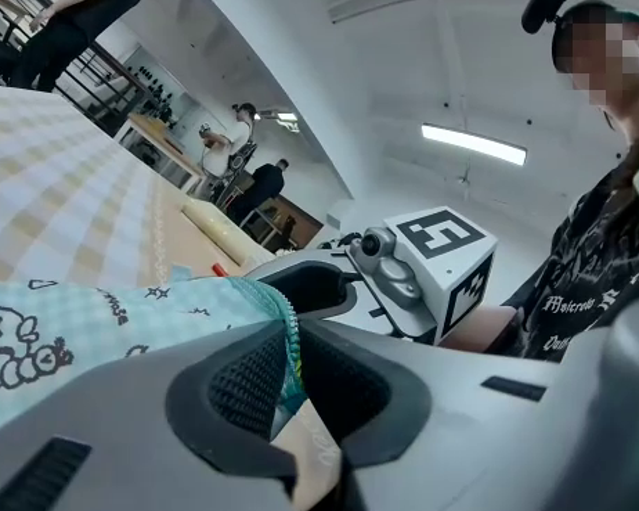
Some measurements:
Tell me how far into the scene the point at x=284, y=374 sits, measured from the camera. [mm] A rough figure will do. Answer: 108
How far off is the point at x=356, y=47 from whoever took this picture in mm? A rough figure will do. Answer: 2161
Can you tell how far the point at x=266, y=362 is from the camera in mm? A rough figure will do. Answer: 92
Can you see whether the point at x=369, y=42 or the point at x=112, y=209 is farther from the camera? Answer: point at x=369, y=42
Quick one: depth of the point at x=403, y=182 in mm? A rough figure will do. Answer: 3896
What's the camera depth reading for the point at x=371, y=259 in mm? A rough figure will do. Answer: 171
Roughly how far is the point at x=284, y=374 from the point at x=112, y=209 in the actual scene in mm? A rough figure will do. Answer: 342
